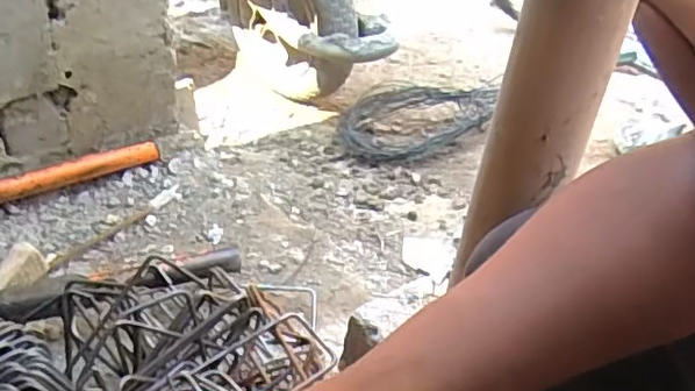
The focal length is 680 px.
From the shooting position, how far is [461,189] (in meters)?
1.265

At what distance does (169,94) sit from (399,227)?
1.397 feet

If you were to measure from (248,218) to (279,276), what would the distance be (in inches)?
5.72

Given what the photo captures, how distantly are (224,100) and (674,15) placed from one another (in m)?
0.860

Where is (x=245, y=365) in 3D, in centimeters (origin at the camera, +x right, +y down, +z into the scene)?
(-9.8, 16.4, 65.2)

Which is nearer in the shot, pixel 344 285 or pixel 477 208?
pixel 477 208

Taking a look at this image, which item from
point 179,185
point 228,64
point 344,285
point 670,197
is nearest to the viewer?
point 670,197

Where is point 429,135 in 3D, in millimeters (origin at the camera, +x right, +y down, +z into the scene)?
(168, -123, 1391)

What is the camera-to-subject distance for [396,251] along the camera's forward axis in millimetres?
1078

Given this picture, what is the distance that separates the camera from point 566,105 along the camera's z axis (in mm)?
405

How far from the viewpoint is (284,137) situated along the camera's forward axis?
1366 mm

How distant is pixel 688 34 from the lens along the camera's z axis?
3.596 ft

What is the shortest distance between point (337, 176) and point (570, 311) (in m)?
0.960

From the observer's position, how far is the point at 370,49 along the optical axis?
1206 mm

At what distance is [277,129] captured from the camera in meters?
1.388

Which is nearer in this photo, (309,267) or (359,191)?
(309,267)

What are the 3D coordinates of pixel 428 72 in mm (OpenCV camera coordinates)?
(204, -309, 1707)

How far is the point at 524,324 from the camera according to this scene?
0.988ft

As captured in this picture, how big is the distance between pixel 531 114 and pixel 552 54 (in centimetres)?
3.8

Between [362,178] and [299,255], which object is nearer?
[299,255]

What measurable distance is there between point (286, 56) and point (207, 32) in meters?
0.559

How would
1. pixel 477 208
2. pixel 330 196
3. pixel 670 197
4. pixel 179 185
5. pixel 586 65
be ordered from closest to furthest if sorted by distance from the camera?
1. pixel 670 197
2. pixel 586 65
3. pixel 477 208
4. pixel 179 185
5. pixel 330 196

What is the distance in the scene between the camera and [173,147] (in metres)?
1.079
